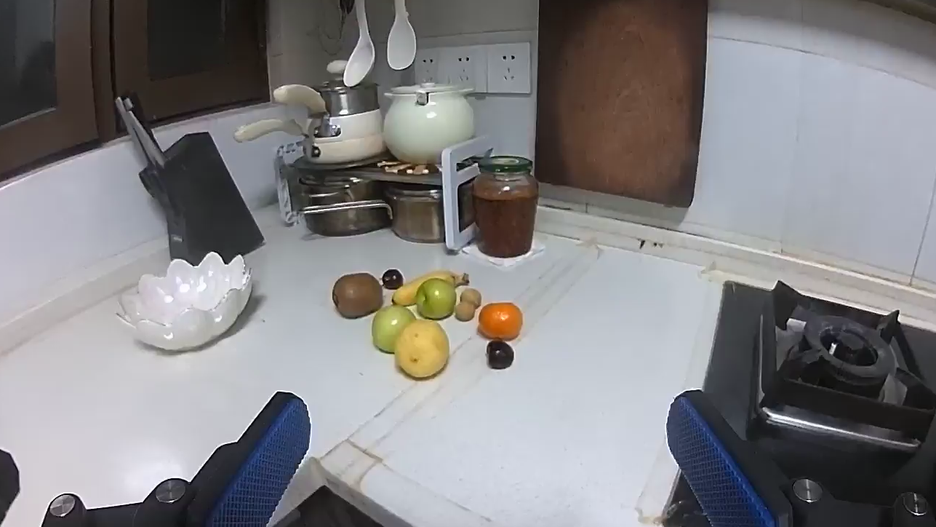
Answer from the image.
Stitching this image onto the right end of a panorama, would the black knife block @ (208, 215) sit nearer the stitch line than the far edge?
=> yes
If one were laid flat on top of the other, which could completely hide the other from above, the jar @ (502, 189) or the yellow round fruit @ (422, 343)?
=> the jar
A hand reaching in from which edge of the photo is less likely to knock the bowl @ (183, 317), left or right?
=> right
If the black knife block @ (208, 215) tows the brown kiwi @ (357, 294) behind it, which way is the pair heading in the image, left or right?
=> left
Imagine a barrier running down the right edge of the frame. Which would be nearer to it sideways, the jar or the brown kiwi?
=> the jar
